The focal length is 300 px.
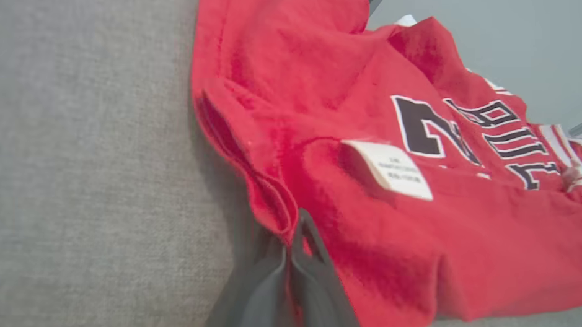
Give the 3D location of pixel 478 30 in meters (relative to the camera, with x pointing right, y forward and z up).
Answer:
(0.435, 0.715, 0.308)

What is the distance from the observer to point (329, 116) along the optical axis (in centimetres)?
16.7

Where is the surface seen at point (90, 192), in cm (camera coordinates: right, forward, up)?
(-6.8, 10.1, -1.0)

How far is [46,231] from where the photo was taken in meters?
0.089

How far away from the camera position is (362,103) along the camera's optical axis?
18.9cm

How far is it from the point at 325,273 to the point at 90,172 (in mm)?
88

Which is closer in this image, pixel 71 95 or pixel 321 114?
pixel 71 95

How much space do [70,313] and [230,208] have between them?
0.203 ft

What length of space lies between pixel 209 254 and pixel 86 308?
0.040 metres

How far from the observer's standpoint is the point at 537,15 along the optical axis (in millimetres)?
696

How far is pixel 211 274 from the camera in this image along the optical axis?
0.344ft

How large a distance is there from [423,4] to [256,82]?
65.2 centimetres

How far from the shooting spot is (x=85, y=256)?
90 mm

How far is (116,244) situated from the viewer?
9.6cm

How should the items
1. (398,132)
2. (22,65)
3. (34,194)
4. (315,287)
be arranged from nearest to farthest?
(315,287) → (34,194) → (22,65) → (398,132)

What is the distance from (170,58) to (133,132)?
0.167 ft

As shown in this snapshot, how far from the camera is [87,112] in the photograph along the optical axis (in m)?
0.117

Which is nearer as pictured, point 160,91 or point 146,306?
point 146,306

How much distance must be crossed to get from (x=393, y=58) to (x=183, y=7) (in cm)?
14.3

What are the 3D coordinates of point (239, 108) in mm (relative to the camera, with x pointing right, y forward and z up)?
(-21, 130, 23)

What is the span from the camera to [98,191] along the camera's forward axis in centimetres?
10.3

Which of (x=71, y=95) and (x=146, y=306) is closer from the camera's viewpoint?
(x=146, y=306)

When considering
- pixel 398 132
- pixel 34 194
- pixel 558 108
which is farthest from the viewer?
pixel 558 108
